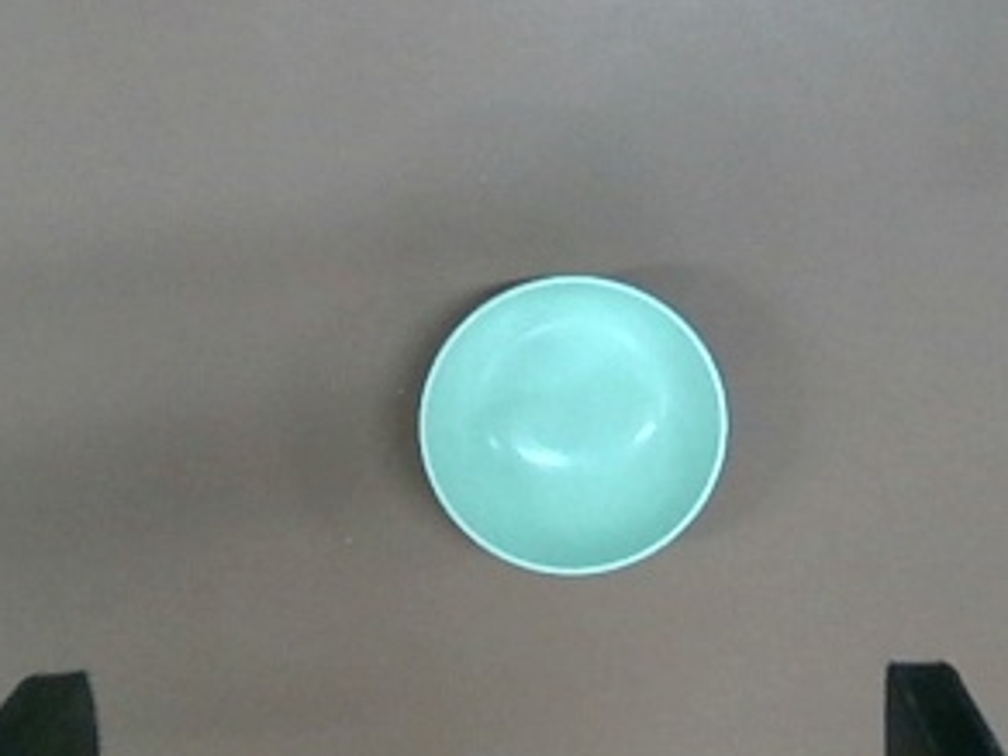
(1) I'm curious how wide the green bowl is.
[A] 5.5 inches
[B] 10.1 inches
Solution: A
(2) How far into the scene is the green bowl, counting from the camera?
[A] 9.5 inches
[B] 5.8 inches
[C] 15.3 inches
[D] 24.9 inches
Solution: D
